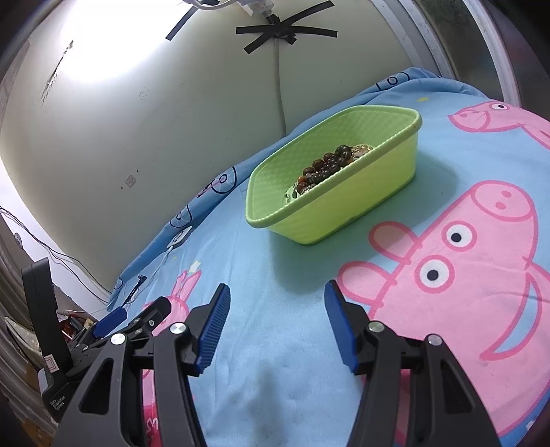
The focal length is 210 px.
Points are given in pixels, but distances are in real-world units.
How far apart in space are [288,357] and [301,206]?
10.0 cm

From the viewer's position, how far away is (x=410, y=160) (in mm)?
134

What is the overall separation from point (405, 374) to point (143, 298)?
1.595ft

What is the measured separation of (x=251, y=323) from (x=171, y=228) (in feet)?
1.452

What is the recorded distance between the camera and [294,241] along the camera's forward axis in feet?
0.601

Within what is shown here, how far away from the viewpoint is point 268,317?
155mm

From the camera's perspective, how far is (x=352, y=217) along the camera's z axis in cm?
16.5

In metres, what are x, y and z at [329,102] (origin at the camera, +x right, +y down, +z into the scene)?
(0.112, -0.280, 0.375)

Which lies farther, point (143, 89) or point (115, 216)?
point (115, 216)

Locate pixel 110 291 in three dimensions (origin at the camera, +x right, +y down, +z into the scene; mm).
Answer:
(-721, 247, 685)

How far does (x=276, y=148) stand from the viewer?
15.16 inches

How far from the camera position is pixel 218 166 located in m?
0.450

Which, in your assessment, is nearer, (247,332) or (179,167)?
(247,332)

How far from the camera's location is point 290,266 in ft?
0.594

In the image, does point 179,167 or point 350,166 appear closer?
point 350,166

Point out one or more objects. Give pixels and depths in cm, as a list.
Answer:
- green basket (343, 213): 15.9 cm
- jewelry (326, 165): 24.0 cm

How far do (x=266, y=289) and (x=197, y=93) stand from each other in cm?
41.6

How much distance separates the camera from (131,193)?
1.521ft
